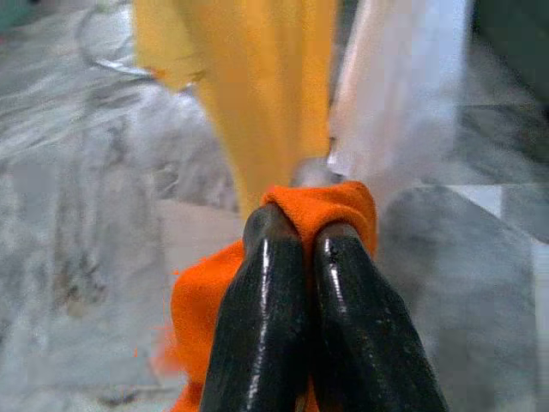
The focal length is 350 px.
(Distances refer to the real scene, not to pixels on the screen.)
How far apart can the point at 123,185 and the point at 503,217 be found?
1036 mm

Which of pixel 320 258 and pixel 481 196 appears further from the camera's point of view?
pixel 481 196

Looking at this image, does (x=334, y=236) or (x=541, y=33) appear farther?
(x=541, y=33)

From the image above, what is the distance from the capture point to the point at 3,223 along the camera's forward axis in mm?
1014

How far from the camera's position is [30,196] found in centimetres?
106.3

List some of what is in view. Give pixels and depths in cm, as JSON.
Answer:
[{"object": "orange cloth", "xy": [322, 210], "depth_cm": 8.0}]

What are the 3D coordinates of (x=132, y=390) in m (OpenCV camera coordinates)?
(-0.299, 0.391, 0.720)

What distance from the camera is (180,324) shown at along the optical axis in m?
0.107

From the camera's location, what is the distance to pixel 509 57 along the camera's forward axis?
987mm

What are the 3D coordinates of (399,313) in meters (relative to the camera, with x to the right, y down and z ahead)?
(0.022, 0.019, 0.060)

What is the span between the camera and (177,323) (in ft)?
0.359

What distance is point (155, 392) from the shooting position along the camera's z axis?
711 mm

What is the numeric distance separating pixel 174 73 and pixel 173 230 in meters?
0.580

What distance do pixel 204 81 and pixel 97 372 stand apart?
684 mm

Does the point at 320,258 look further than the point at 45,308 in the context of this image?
No

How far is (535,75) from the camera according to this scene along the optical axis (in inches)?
35.90

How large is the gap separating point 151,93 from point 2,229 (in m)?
0.653

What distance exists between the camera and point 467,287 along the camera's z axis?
0.752 meters
